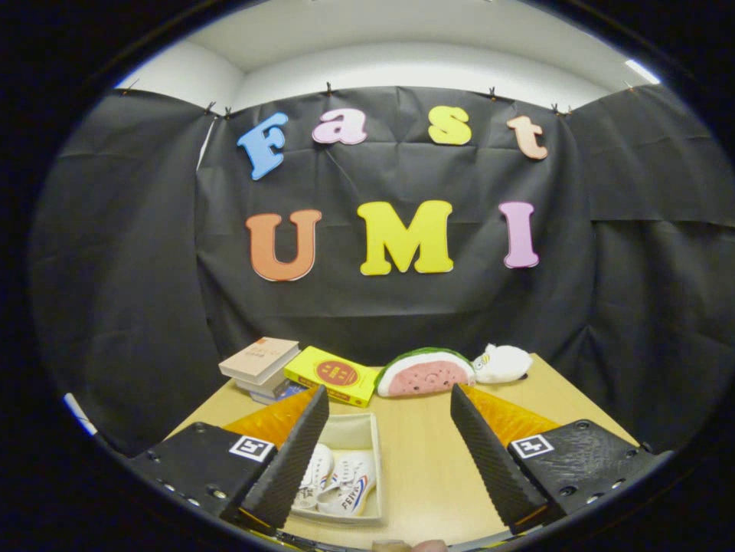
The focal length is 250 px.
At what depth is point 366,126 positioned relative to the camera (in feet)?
2.87

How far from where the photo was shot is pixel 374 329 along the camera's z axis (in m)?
0.93

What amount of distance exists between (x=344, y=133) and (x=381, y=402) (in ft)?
3.72

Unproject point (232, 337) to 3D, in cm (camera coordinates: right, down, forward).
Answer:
(-64.2, 32.1, 99.7)

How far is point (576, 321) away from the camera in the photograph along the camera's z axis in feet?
2.66

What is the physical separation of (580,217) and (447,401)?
3.438ft

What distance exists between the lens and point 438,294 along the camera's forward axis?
0.90 m

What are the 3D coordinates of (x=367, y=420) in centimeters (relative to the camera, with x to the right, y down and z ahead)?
(-0.7, 29.1, 36.5)

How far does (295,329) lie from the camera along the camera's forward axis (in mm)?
967

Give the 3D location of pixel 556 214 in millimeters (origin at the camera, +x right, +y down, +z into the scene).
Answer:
(807, -318, 802)

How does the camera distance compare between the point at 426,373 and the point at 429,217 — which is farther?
the point at 429,217

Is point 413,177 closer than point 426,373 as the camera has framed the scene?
No

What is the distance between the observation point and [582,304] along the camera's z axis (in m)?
0.80

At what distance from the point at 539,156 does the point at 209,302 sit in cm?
167.7

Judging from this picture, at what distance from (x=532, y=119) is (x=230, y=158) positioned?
1.50m

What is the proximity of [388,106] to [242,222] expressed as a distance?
2.904ft

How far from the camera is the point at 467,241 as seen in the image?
0.88 m

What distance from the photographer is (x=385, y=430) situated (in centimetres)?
47.6

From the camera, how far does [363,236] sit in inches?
36.60

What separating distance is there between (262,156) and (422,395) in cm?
123.0
